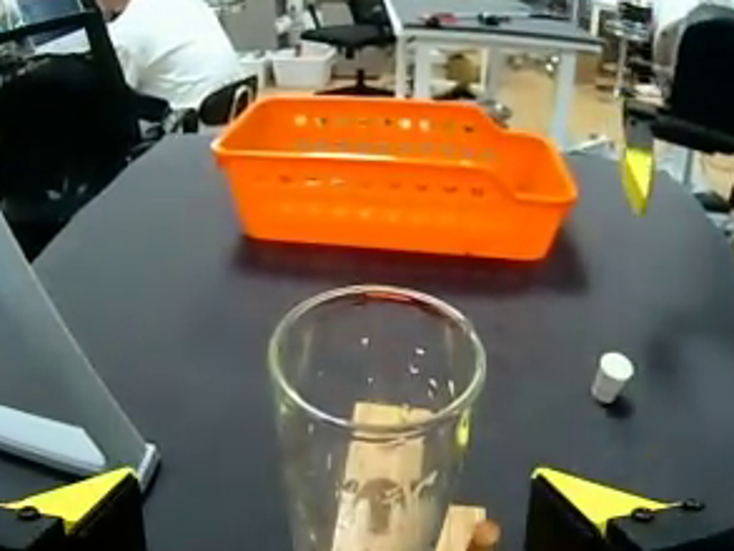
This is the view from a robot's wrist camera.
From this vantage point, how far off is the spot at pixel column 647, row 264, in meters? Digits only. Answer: 0.441
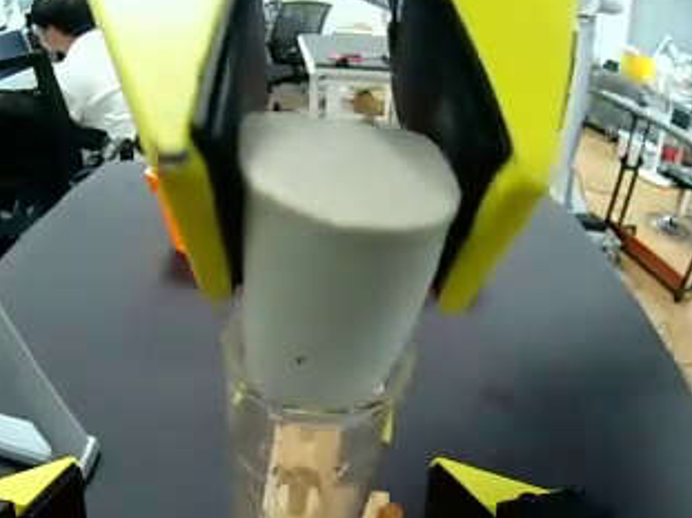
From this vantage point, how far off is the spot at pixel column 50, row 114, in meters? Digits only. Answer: 0.875
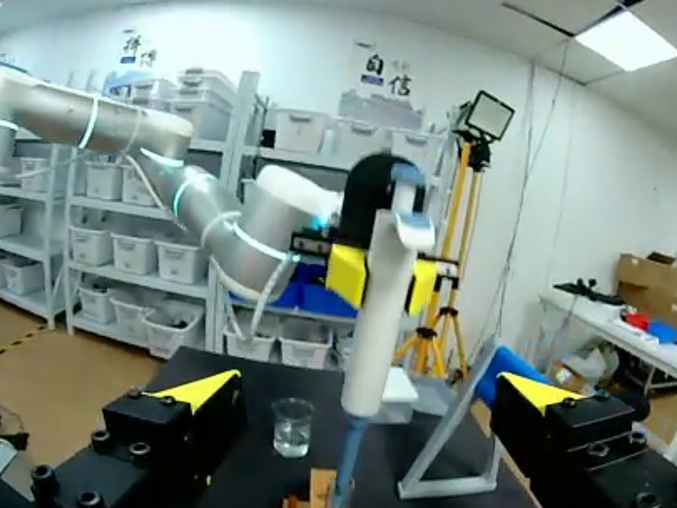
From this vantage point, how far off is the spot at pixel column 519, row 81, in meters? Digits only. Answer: 2.315
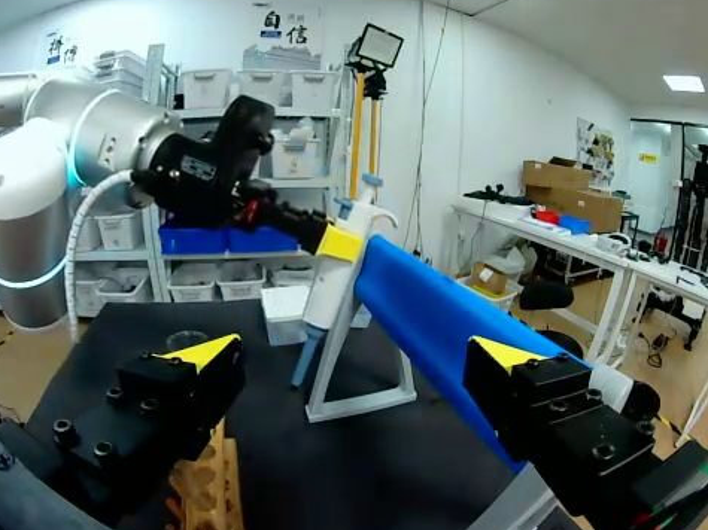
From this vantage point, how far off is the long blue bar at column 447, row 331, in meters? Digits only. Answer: 0.201
